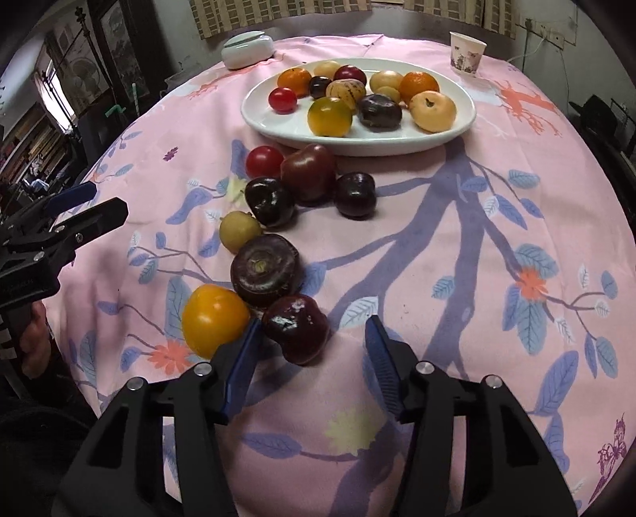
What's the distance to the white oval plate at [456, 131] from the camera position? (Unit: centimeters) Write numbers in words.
Fifteen centimetres.
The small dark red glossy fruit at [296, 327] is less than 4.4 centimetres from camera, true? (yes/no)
No.
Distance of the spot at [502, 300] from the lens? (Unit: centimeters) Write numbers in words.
Eleven centimetres.
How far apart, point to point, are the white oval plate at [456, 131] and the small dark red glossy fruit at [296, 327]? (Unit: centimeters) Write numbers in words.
Eighteen centimetres.
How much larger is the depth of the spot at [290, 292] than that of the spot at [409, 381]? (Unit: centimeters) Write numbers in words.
Six centimetres.
